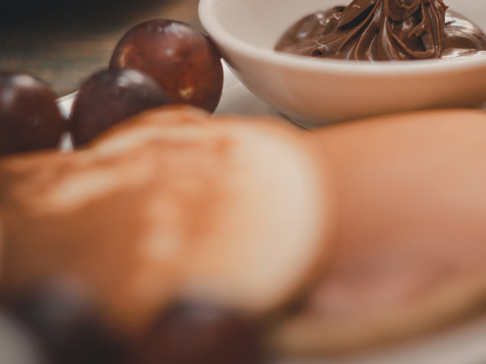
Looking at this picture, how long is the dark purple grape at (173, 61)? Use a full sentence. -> From one end to the other, the dark purple grape at (173, 61) is roughly 2.5 cm.
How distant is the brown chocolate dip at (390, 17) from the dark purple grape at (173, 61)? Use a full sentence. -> As the crow flies, the dark purple grape at (173, 61) to the brown chocolate dip at (390, 17) is 5.3 cm.
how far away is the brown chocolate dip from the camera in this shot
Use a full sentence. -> The brown chocolate dip is at a depth of 17.1 cm.
